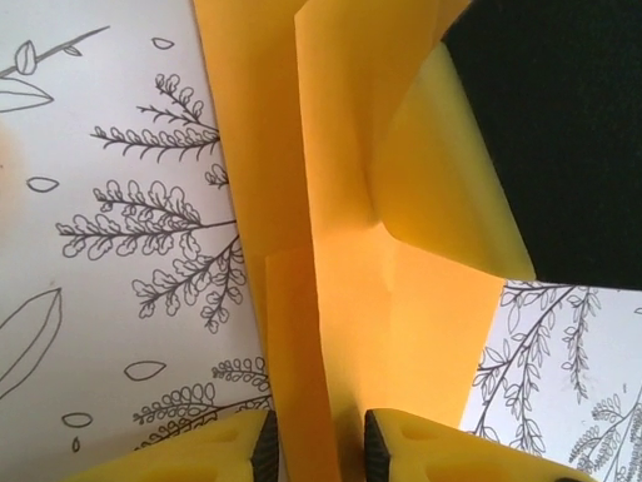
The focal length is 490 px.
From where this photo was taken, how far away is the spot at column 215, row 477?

6.6cm

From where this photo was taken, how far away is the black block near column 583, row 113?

6.1cm

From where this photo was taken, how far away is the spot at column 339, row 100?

9.7cm

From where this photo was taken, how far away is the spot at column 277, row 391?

9.9cm

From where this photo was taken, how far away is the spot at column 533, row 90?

6.3cm

